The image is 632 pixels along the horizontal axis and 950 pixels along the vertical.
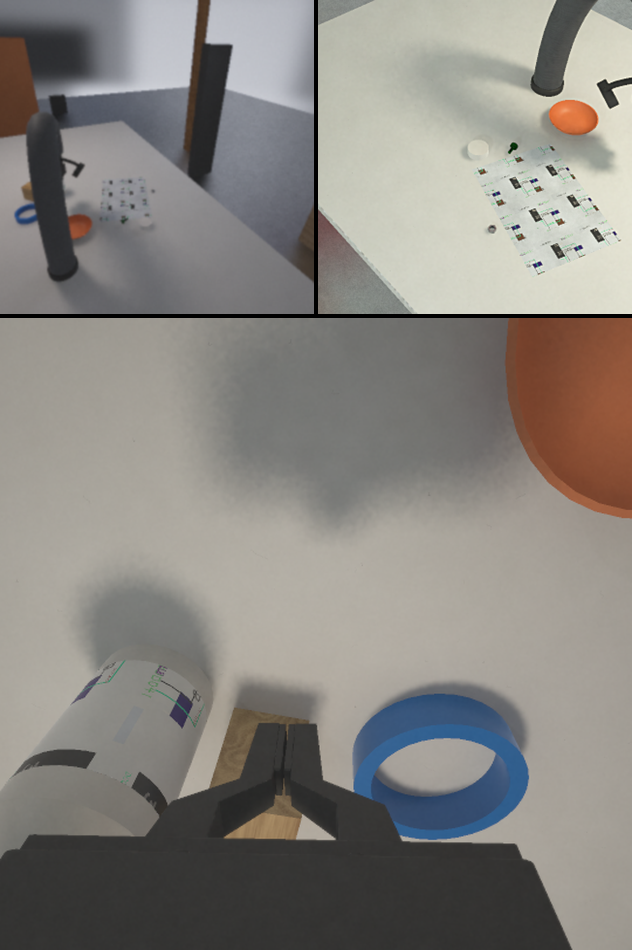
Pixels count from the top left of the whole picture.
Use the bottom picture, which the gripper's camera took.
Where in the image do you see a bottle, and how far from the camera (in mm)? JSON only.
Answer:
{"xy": [105, 756], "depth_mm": 162}

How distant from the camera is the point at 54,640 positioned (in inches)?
8.90

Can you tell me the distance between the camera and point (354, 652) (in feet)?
0.728

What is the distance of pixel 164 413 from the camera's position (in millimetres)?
168

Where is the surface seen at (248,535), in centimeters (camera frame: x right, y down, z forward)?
(-3.0, -4.4, 19.2)

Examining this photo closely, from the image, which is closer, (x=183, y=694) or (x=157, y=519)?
(x=157, y=519)

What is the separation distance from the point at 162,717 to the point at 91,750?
3.4 centimetres

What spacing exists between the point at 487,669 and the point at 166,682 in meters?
0.164

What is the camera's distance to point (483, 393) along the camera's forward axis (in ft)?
0.524

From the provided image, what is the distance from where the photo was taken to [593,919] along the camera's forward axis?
34.6 centimetres

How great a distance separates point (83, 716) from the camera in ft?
0.581

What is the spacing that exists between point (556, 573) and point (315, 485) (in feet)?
0.383

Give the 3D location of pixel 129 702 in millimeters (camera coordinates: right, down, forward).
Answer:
(-82, 30, 187)

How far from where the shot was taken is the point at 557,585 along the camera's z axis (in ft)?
0.650

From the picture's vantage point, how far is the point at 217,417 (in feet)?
0.550

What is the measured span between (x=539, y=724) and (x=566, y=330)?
0.187 metres

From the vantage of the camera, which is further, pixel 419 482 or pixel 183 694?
pixel 183 694
